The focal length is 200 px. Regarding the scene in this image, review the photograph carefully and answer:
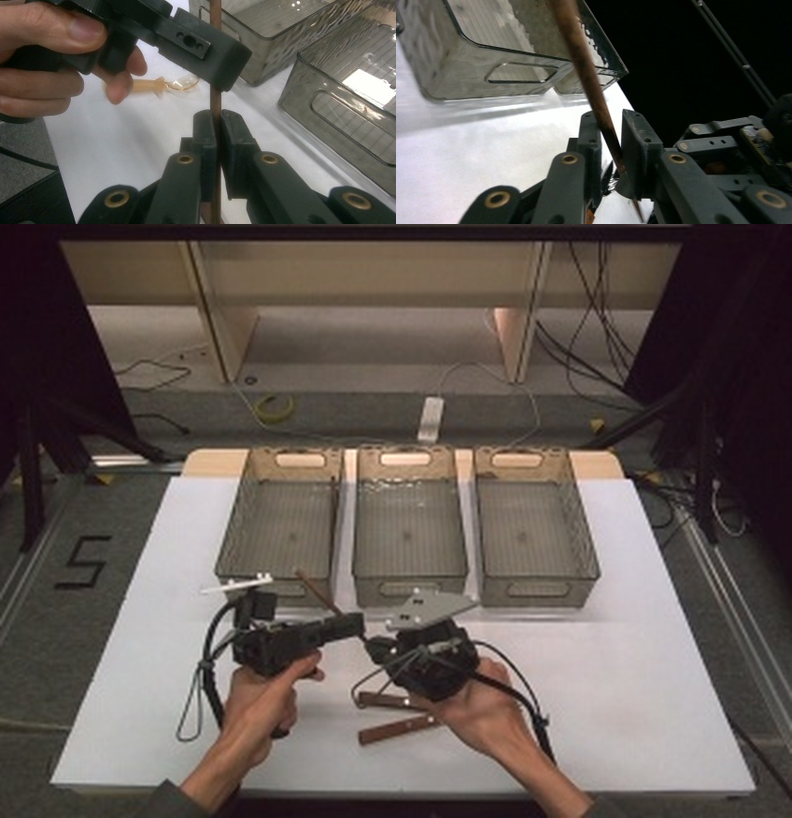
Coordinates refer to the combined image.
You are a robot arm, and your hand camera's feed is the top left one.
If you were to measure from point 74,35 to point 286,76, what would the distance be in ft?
0.818

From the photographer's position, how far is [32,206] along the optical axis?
0.314 meters

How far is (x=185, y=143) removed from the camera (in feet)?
0.282

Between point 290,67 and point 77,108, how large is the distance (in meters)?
0.290

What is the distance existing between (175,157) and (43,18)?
0.103 m

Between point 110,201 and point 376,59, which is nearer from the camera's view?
point 110,201

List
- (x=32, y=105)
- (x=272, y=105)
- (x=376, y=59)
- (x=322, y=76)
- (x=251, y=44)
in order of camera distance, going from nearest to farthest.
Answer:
(x=32, y=105)
(x=322, y=76)
(x=251, y=44)
(x=272, y=105)
(x=376, y=59)

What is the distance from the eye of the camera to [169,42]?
0.100 meters

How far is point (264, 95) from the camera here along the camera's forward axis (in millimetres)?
259

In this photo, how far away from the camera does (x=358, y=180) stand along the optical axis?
0.642 feet

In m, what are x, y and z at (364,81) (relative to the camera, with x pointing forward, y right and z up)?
(0.261, 0.216, 0.039)

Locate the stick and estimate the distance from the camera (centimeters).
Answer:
(216, 100), 9.5 centimeters

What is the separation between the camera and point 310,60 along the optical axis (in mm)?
219

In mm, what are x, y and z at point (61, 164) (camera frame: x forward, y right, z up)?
(220, -149, -57)

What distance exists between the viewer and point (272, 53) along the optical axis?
22.6 cm

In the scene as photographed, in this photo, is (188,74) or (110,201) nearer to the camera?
(110,201)

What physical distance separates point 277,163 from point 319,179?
171 millimetres

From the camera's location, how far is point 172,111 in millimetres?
251
